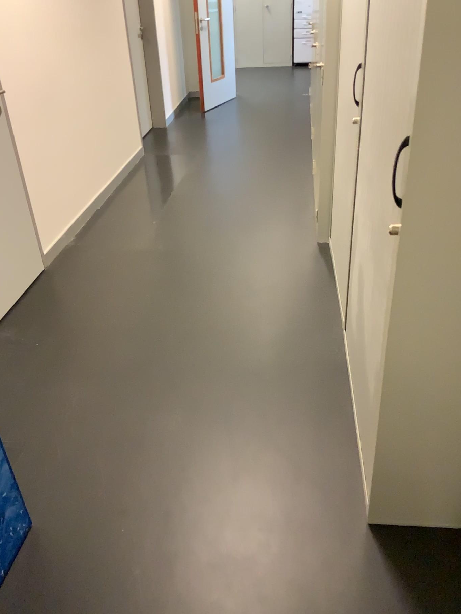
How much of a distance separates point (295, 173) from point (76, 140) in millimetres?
1857

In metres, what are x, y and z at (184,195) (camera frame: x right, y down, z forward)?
(-0.35, -0.86, 4.13)

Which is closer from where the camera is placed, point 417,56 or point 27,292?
point 417,56

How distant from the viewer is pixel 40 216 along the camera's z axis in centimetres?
308

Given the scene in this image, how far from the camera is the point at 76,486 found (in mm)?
1816

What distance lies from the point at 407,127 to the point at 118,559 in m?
1.39

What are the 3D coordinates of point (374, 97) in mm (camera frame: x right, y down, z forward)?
(442, -645, 1633)

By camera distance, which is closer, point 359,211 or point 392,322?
point 392,322

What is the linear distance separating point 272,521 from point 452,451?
580 millimetres

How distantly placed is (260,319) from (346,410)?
2.37ft

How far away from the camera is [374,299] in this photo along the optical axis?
5.02ft

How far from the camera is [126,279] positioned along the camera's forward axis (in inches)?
120

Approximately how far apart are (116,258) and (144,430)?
151 cm

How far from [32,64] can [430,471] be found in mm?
2842

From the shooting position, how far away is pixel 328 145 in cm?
293

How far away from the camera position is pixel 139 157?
16.2 ft

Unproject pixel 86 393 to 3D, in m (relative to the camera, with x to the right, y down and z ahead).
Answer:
(-0.59, 0.35, 2.22)

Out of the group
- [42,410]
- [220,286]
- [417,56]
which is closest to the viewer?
[417,56]

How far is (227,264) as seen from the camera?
3151 mm

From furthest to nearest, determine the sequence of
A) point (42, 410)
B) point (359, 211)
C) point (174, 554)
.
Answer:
point (42, 410)
point (359, 211)
point (174, 554)

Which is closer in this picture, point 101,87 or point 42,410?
point 42,410

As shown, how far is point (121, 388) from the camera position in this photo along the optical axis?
2241 mm

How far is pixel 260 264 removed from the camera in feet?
10.3
